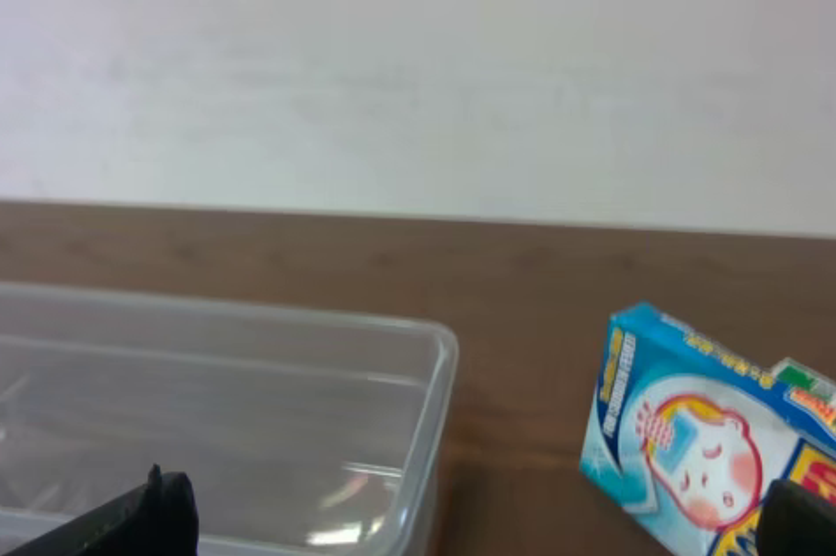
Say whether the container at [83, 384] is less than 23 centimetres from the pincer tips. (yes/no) No
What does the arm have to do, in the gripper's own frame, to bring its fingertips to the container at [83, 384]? Left: 22.0 centimetres, down: 9.5 centimetres, forward: 19.7 centimetres
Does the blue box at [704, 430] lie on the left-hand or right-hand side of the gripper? Right
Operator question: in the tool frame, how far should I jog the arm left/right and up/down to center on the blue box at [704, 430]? Right: 9.8 centimetres, down: 7.6 centimetres
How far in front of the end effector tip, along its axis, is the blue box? 13.1 centimetres
